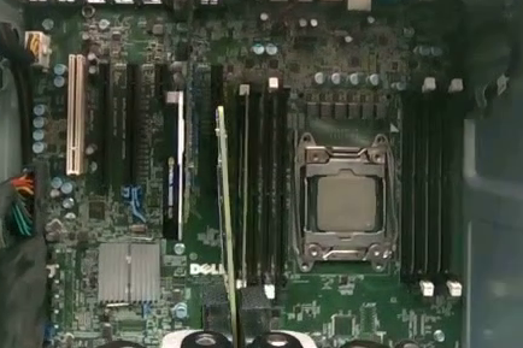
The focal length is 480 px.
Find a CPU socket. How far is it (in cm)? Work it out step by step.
Position in the image: (344, 194)
Opposite edges: (345, 147), (345, 260)
Apparent size = 260 - 147 = 113 px
Physical size ~ 8.3 cm
Distance from the camera = focal length * physical size / apparent size = 480 * 8.3 / 113 = 35.3 cm
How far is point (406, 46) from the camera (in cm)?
35.9
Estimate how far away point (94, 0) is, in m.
0.341
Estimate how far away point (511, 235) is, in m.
0.306
